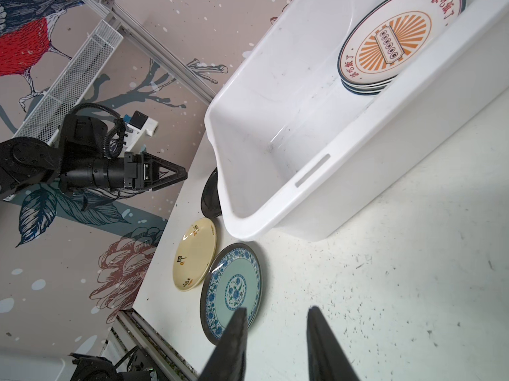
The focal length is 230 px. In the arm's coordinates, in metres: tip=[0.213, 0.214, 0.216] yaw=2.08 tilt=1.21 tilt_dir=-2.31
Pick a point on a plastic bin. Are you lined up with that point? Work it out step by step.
Plastic bin: at (316, 160)
Spot straight below the gripper: (409, 342)
Gap right in the picture: about 0.003 m
Gap up in the picture: about 0.118 m
Picture right, in the arm's axes = (cos(yaw), sin(yaw)) = (cos(2.08), sin(2.08)) = (-0.487, 0.873)
Picture up, in the arm's axes = (-sin(yaw), cos(yaw)) = (-0.873, -0.487)
Move = gap right * picture right + gap up * picture up = 0.003 * (-0.487, 0.873) + 0.118 * (-0.873, -0.487) = (-0.104, -0.055) m
New position = tip + move = (0.213, 0.214) + (-0.104, -0.055) = (0.109, 0.159) m
Length of the move = sqrt((-0.104)^2 + (-0.055)^2) = 0.118 m
Lined up (within 0.02 m)? 0.118 >= 0.02, so no
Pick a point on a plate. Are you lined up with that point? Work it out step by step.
Plate: at (231, 288)
Spot straight below the gripper: (409, 342)
Gap right in the picture: about -0.261 m
Gap up in the picture: about 0.085 m
Picture right, in the arm's axes = (cos(yaw), sin(yaw)) = (cos(2.08), sin(2.08)) = (-0.487, 0.873)
Picture up, in the arm's axes = (-sin(yaw), cos(yaw)) = (-0.873, -0.487)
Move = gap right * picture right + gap up * picture up = -0.261 * (-0.487, 0.873) + 0.085 * (-0.873, -0.487) = (0.053, -0.269) m
New position = tip + move = (0.213, 0.214) + (0.053, -0.269) = (0.266, -0.055) m
Length of the move = sqrt(0.053^2 + (-0.269)^2) = 0.274 m
Lined up (within 0.02 m)? 0.274 >= 0.02, so no
